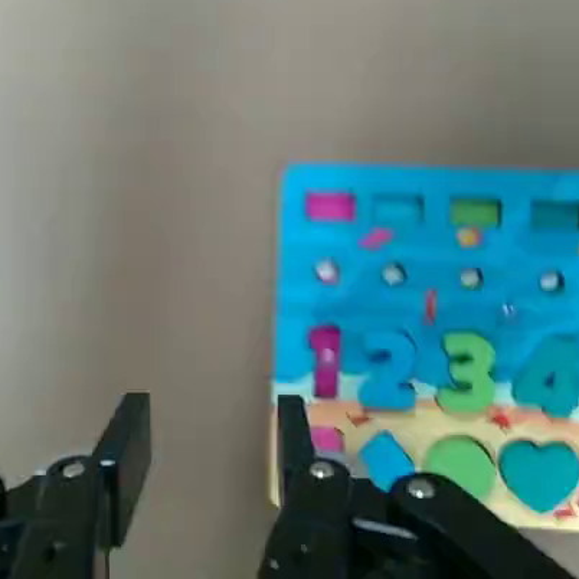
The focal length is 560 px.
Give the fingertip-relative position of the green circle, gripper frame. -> That's 115 mm right, 78 mm down and 116 mm forward.
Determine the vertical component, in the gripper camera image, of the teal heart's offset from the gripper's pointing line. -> The teal heart is 81 mm down.
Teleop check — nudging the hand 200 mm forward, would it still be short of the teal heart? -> No.
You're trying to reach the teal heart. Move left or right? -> Right for the teal heart.
